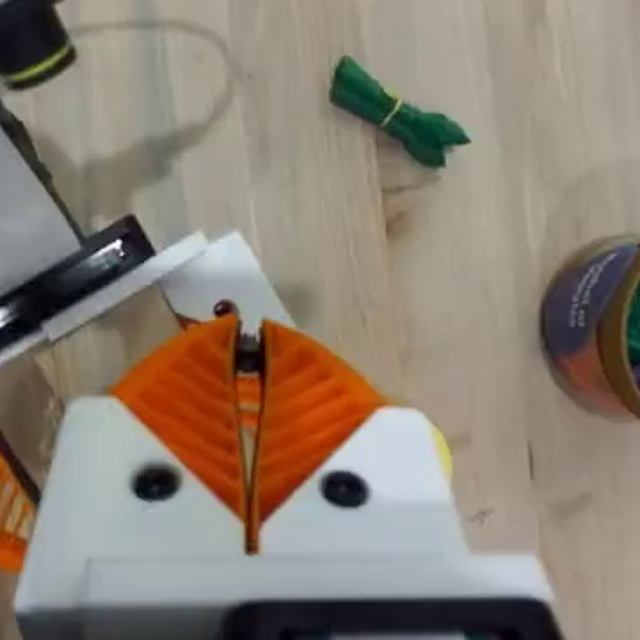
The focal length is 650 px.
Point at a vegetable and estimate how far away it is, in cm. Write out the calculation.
Location: (399, 111)
Endpoints: (332, 78), (449, 149)
Span in pixels = sqrt((449 - 332)**2 + (149 - 78)**2) = 137 px
Physical span ~ 9.4 cm
Distance = focal length * physical span / span in pixels = 650 * 9.4 / 137 = 44.6 cm
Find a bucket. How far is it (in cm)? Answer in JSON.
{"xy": [594, 317], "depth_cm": 40.8}
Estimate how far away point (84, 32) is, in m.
0.432
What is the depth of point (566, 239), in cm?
48.0
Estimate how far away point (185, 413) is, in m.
0.158
